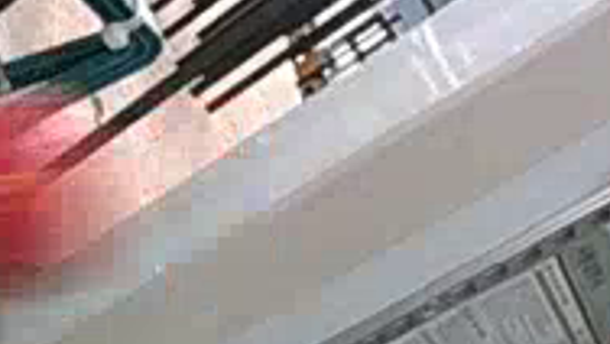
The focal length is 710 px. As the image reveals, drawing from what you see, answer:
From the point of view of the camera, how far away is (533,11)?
0.736 feet

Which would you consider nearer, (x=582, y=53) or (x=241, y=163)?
(x=582, y=53)

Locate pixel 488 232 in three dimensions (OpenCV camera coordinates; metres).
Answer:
(0.068, 0.023, 0.270)

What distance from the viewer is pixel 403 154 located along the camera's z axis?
235 millimetres

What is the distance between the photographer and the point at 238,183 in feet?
0.803

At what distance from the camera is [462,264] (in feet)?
0.914

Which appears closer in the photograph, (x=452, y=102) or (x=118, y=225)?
(x=452, y=102)

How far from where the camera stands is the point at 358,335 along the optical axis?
0.291m

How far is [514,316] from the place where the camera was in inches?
12.31

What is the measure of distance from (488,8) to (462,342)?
0.153 m

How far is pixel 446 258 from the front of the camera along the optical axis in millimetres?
273

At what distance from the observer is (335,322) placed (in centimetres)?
28.2

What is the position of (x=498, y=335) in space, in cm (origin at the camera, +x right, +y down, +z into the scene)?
(8.6, 7.4, 31.9)

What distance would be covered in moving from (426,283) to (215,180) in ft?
0.312

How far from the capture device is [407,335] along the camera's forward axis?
0.983ft

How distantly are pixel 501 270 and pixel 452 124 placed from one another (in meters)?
0.082

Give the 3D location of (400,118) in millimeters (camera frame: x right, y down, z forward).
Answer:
(29, -16, 228)

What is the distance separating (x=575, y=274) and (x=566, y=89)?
0.331 feet

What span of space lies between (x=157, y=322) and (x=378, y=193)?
9.4cm
